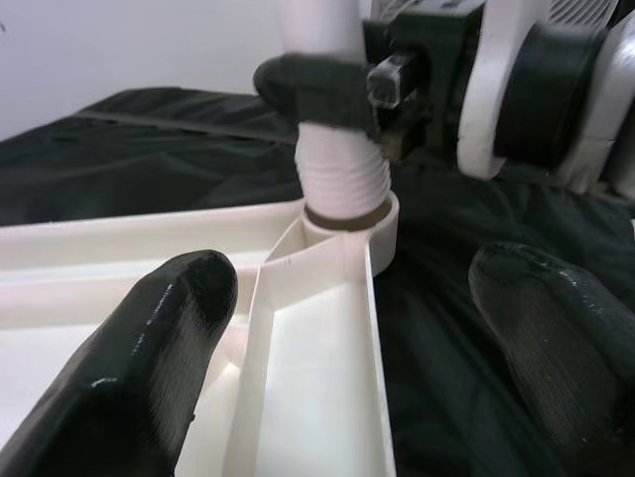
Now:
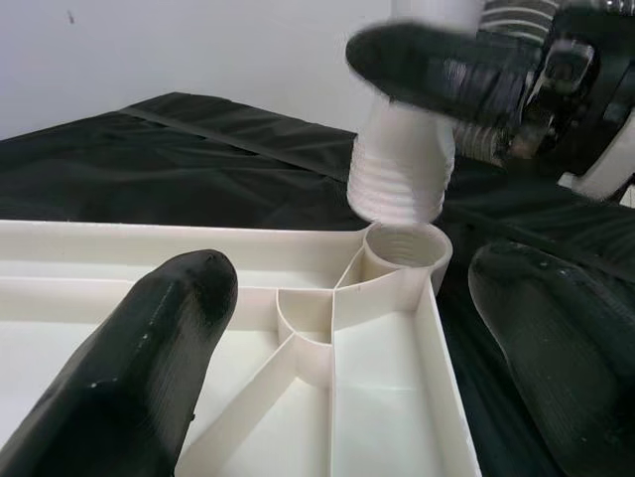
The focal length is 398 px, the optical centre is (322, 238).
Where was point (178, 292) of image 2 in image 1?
on the gripper
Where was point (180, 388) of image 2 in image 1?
on the gripper
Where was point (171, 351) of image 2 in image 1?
on the gripper
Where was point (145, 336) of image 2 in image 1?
on the gripper
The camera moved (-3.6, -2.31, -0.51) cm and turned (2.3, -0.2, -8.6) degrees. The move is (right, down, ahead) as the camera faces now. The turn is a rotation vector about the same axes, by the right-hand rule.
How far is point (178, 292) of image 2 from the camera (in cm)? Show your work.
Match in image 1: it moves with the camera, so can't triangulate
Estimated depth ≈ 7.1 cm
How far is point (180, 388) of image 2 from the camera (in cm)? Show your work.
Match in image 1: it moves with the camera, so can't triangulate
Estimated depth ≈ 6.8 cm
